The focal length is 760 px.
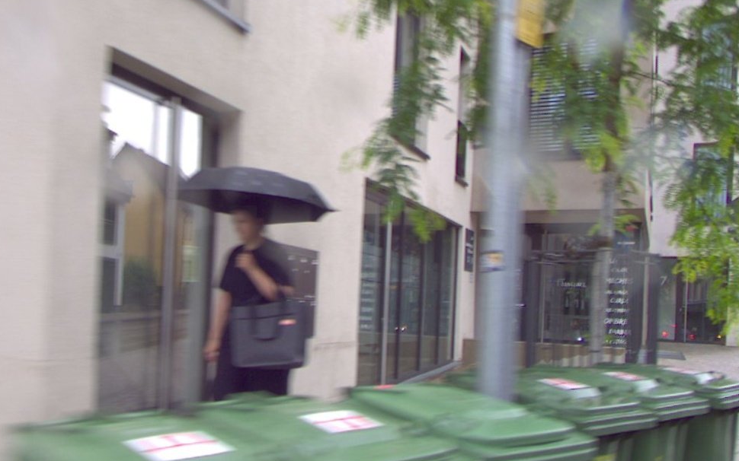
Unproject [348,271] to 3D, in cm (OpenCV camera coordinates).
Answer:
(-26, 48, 928)

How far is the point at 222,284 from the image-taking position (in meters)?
4.83

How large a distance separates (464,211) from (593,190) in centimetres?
225

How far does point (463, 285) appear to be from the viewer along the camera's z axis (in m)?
15.0

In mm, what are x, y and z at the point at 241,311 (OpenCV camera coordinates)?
(-780, 475, 4546)

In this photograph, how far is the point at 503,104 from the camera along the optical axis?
3.17 metres

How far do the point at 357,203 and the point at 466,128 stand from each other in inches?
148

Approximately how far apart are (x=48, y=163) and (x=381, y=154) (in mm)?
2202

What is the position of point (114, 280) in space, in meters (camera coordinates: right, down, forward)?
(-2.61, 0.48, 7.47)

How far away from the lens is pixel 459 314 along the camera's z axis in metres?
14.9

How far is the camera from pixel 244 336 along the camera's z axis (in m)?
4.45

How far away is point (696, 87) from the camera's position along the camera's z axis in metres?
5.61

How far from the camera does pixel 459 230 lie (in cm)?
1512

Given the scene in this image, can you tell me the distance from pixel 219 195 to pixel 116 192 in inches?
123

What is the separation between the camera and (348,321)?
9.24 metres

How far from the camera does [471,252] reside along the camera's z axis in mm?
15642

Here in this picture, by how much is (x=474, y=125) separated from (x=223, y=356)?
2553 millimetres
